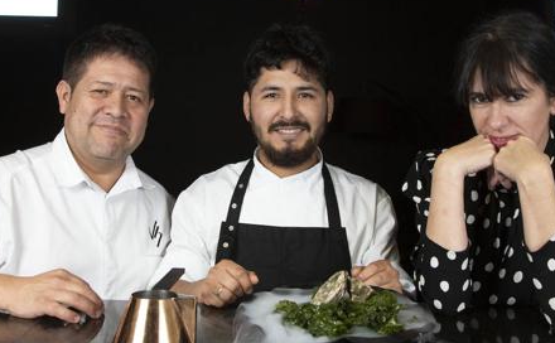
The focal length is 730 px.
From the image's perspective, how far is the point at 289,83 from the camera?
1.47 m

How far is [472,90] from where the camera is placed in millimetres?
1224

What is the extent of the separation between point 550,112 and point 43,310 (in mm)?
851

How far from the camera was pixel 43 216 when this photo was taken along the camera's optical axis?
1424 millimetres

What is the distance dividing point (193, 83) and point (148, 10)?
10.8 inches

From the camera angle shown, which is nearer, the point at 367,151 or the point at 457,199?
the point at 457,199

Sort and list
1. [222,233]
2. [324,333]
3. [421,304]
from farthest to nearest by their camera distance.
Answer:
[222,233]
[421,304]
[324,333]

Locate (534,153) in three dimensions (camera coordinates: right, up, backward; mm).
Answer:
(374, 27, -1072)

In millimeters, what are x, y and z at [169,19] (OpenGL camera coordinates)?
(-345, 486, -2326)

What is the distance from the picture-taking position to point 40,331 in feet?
3.01

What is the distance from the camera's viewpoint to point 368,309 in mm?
931

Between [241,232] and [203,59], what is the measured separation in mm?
1012

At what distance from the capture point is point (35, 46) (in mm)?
2326

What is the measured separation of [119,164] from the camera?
4.93 feet

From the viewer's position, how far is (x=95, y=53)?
1.45 meters

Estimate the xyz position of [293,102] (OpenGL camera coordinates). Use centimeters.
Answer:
(3, 14, -146)

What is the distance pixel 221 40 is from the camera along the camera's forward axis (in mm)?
2329

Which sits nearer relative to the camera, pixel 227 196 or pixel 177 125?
pixel 227 196

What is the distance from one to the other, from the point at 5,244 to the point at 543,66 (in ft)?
3.32

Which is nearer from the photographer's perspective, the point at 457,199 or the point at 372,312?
the point at 372,312

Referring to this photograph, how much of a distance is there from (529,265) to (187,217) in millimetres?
646

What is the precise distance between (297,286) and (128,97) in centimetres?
50

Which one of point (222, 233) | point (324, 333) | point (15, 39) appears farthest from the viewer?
point (15, 39)
